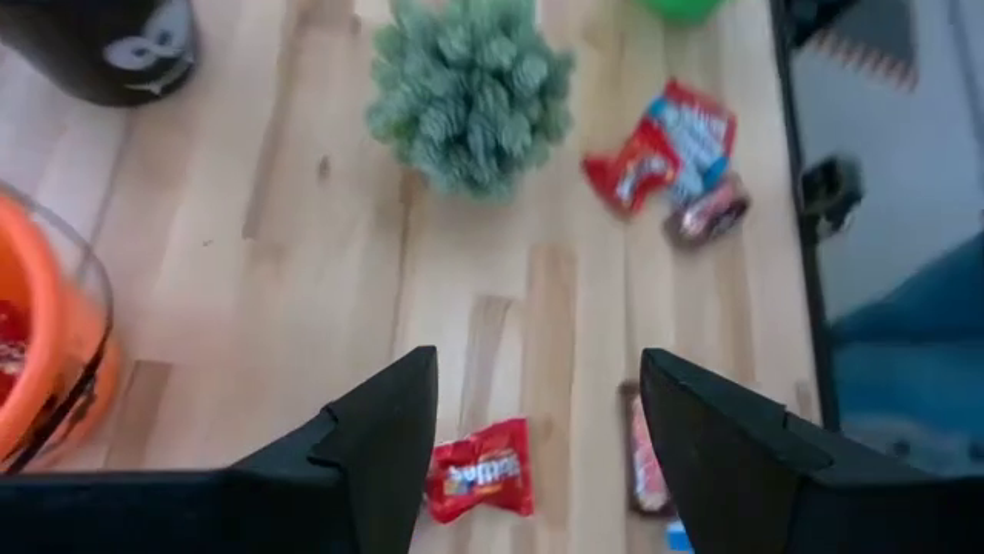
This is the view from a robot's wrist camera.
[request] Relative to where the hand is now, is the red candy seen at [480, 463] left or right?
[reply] left
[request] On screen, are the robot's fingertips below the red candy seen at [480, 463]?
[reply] no
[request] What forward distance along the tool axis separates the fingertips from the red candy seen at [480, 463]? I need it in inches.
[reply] 7.1
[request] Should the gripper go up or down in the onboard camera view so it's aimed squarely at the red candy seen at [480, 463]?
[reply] down
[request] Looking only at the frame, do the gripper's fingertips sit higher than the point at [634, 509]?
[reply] yes
